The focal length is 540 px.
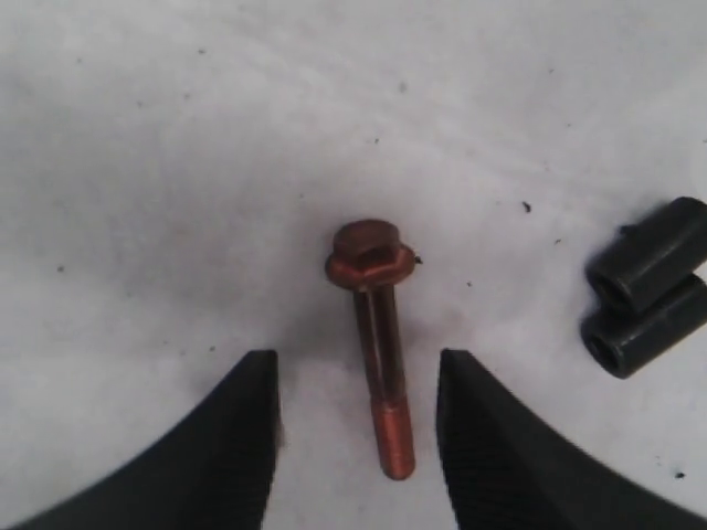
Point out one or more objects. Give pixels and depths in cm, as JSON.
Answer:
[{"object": "copper-coloured bolt", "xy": [376, 353], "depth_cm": 13.2}]

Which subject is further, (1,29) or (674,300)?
(674,300)

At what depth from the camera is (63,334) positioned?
0.116m

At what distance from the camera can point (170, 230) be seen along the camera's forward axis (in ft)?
0.380

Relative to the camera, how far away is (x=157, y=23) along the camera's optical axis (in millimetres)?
104

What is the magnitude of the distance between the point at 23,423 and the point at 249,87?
0.286ft

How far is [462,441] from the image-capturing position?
99 millimetres

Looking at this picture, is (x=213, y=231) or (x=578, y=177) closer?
(x=213, y=231)

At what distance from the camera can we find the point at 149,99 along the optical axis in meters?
0.107

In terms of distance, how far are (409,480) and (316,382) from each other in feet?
0.154

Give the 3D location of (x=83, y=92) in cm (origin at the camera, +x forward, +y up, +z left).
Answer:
(10.3, 2.8, 5.1)

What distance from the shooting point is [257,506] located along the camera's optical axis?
0.098 metres

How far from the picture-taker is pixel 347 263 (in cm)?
12.1

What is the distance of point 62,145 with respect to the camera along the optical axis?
105 mm

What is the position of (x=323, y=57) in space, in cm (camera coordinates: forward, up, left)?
(11.5, 3.9, 0.7)

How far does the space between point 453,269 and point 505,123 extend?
0.127 ft

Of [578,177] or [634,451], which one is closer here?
[578,177]

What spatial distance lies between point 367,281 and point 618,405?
0.354ft
